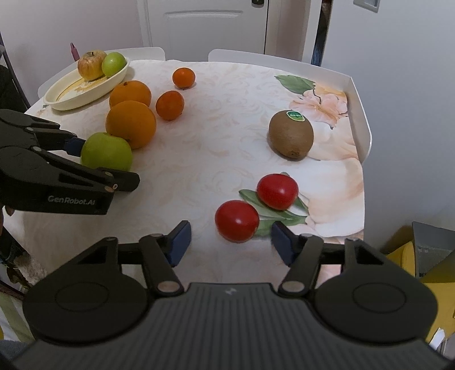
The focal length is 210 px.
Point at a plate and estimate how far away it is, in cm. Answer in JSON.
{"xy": [71, 91], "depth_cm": 33.7}
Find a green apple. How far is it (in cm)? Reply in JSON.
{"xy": [106, 150], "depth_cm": 16.4}
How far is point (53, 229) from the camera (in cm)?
15.4
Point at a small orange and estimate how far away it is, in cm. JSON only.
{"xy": [171, 103], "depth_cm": 24.4}
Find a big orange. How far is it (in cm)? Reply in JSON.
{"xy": [130, 120], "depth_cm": 19.6}
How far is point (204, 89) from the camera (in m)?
0.317
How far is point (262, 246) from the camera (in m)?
0.160
